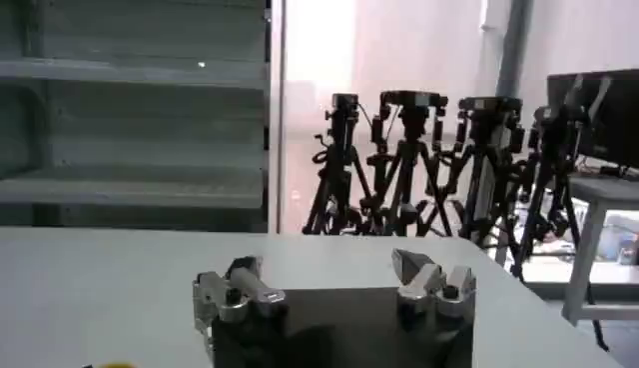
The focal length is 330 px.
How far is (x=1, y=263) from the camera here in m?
0.456

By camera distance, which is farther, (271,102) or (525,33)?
(525,33)

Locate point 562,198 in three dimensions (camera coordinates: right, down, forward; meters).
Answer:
(0.857, 0.029, 1.172)

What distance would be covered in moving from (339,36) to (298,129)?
449 mm

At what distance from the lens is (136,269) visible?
458mm

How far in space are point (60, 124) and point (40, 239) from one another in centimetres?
101.7

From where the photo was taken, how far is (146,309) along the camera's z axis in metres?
0.376

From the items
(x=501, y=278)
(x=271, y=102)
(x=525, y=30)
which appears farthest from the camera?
(x=525, y=30)

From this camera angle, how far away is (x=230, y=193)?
106.8 centimetres

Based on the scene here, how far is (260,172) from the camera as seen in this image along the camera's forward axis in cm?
135.7

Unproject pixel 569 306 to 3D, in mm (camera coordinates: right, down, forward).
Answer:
(925, 436, 1229)

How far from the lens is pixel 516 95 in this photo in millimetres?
1601

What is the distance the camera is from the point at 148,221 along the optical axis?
4.520ft

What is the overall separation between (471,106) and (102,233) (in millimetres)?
1218

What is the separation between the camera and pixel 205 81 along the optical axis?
0.946m

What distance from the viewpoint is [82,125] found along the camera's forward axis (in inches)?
51.30

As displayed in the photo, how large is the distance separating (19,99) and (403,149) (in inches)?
56.09

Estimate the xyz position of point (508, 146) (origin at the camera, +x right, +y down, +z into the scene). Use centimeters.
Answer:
(61.5, -14.5, 109.1)

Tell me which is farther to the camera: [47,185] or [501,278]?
[47,185]

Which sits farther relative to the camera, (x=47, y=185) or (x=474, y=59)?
(x=474, y=59)

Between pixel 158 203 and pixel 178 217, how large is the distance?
0.376 m

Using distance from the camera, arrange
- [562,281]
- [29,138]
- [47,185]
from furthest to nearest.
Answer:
[562,281]
[29,138]
[47,185]

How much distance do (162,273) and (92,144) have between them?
1.162 metres
